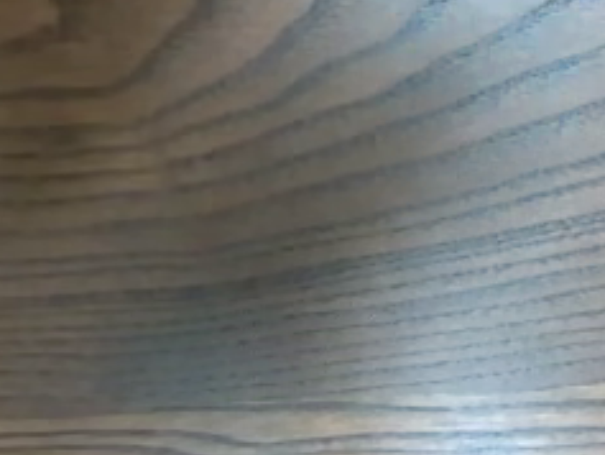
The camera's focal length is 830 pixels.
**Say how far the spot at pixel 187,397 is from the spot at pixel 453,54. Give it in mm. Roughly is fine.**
Approximately 127 millimeters.

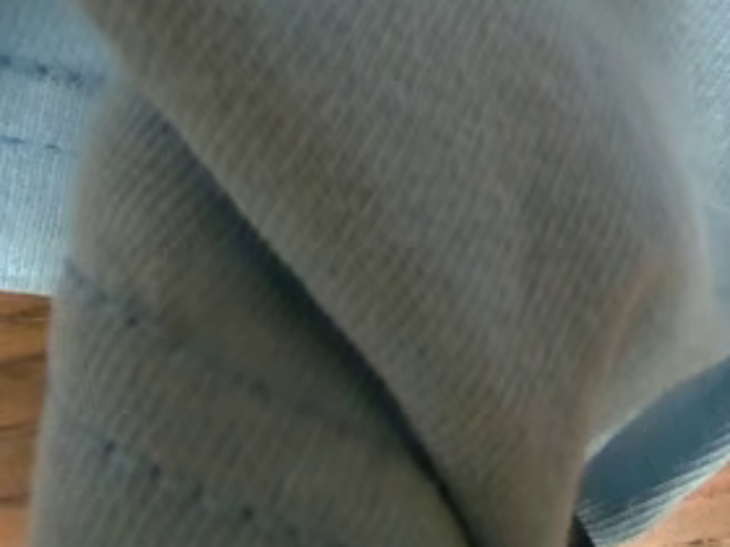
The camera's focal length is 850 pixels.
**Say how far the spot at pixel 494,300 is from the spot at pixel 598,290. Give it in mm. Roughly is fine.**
Approximately 8 millimeters.

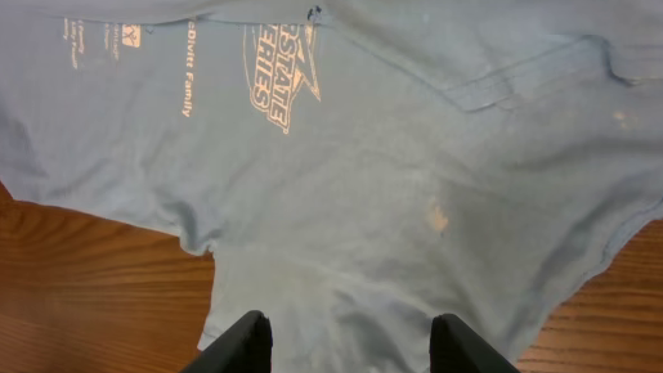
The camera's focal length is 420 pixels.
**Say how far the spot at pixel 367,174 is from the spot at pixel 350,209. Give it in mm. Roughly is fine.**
Approximately 27 millimeters.

